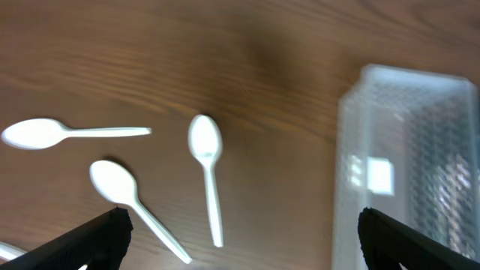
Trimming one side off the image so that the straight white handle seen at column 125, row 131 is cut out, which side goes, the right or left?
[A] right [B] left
B
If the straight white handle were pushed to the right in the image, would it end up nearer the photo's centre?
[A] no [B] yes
B
